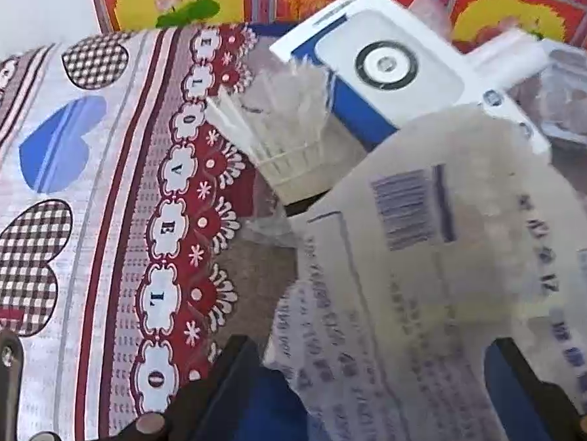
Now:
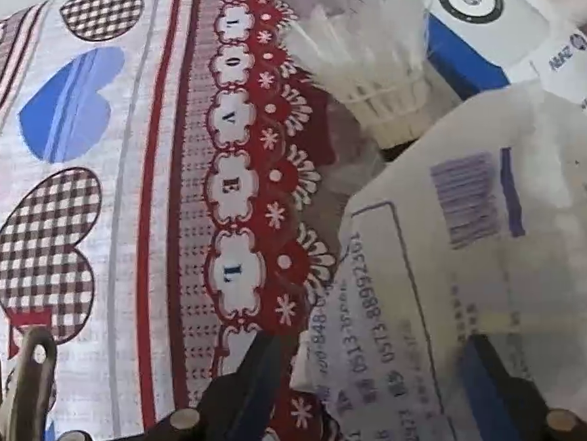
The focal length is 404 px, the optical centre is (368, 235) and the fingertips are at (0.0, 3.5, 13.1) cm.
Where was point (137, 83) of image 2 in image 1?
[112, 132]
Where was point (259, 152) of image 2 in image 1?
[193, 201]
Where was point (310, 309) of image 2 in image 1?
[213, 334]
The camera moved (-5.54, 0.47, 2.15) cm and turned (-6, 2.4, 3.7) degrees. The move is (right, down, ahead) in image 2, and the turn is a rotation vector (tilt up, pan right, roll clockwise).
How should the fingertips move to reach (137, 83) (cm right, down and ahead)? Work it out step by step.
Same point in image 1: (112, 132)
Lens distortion: too large to triangulate
Depth ≈ 18.3 cm
Right of the camera ≈ -12.6 cm
Down from the camera ≈ -8.3 cm
From the fingertips = (right, down, depth) − fingertips = (-12.6, -8.3, 18.3) − (0.0, 3.5, 13.1) = (-12.6, -11.8, 5.2) cm
Is that point where the fingertips would close? no
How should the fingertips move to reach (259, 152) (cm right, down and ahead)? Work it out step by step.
Same point in image 1: (193, 201)
Lens distortion: too large to triangulate
Depth ≈ 17.6 cm
Right of the camera ≈ -5.0 cm
Down from the camera ≈ -3.8 cm
From the fingertips = (right, down, depth) − fingertips = (-5.0, -3.8, 17.6) − (0.0, 3.5, 13.1) = (-5.0, -7.3, 4.5) cm
Is that point where the fingertips would close? no
